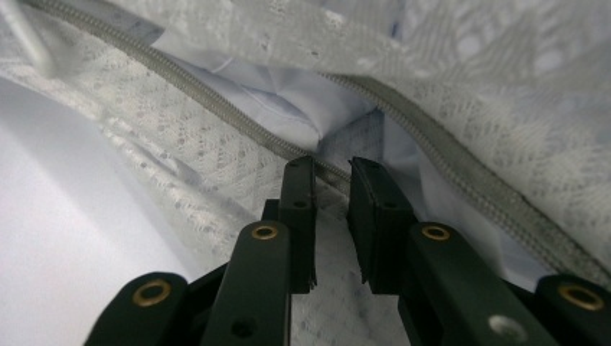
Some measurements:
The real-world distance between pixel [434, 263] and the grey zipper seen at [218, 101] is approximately 7.9 cm.
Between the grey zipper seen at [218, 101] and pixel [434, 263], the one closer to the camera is pixel [434, 263].
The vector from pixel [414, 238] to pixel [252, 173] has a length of 5.8 cm.
